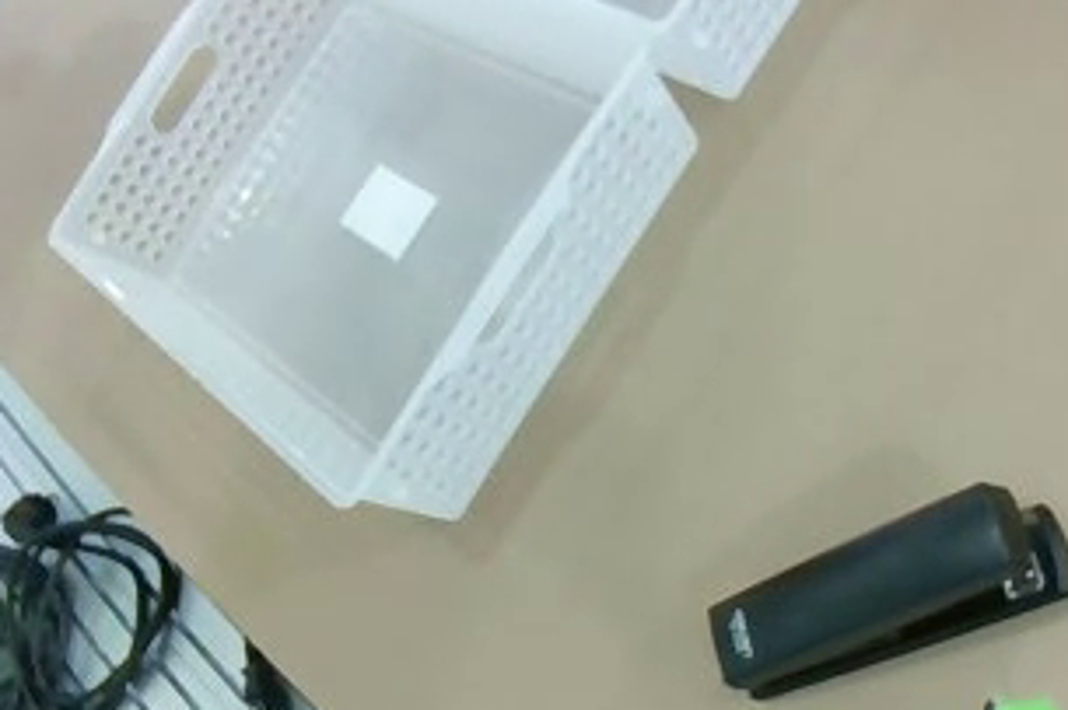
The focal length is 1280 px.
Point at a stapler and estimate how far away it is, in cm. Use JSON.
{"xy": [887, 592], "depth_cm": 38.3}
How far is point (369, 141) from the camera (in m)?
0.63
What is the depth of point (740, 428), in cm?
48.0
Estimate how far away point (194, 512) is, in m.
0.61
